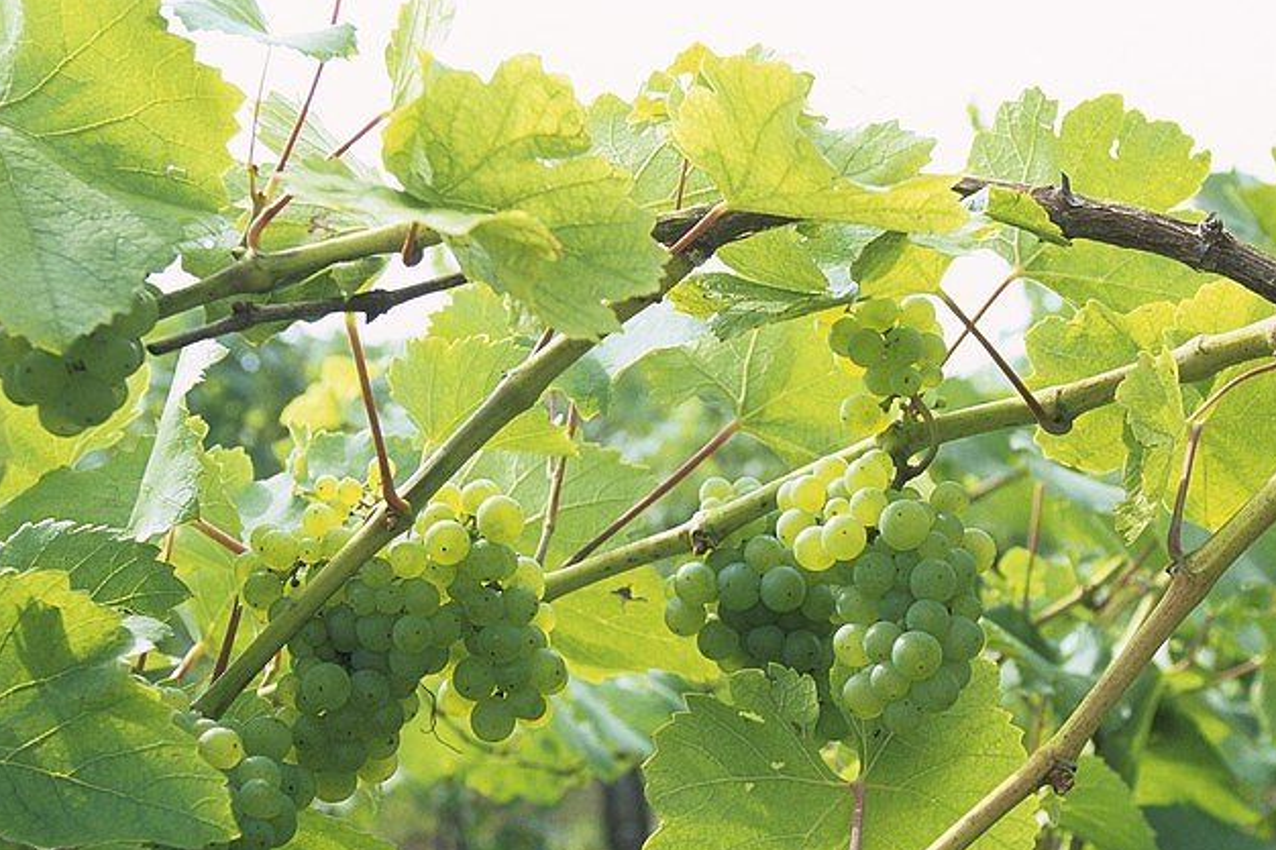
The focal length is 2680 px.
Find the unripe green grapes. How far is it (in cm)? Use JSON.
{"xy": [846, 594], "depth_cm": 73.4}
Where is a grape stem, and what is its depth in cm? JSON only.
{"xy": [920, 439], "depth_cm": 75.8}
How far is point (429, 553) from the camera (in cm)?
72.1
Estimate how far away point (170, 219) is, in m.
0.647
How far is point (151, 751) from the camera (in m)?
0.653
